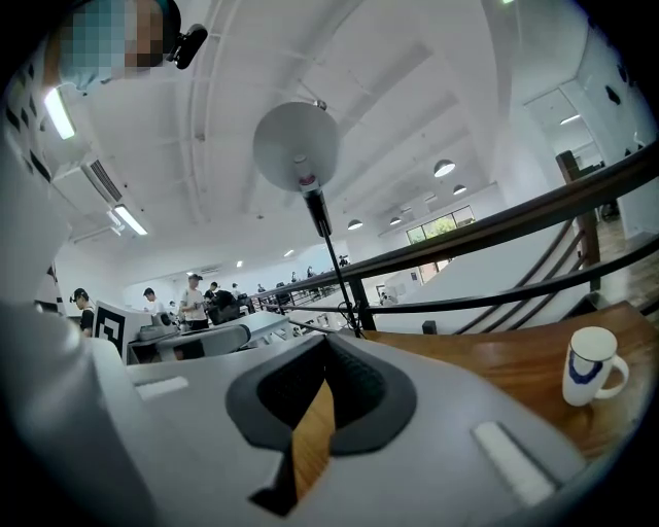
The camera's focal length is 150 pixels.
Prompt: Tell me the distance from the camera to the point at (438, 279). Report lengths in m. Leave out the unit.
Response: 1.83

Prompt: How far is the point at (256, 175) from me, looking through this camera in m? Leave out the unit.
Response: 3.40

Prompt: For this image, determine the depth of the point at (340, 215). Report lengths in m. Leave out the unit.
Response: 6.58

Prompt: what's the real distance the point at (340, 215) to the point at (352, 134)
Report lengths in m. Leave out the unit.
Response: 3.72

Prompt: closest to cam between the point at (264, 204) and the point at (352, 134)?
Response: point at (352, 134)

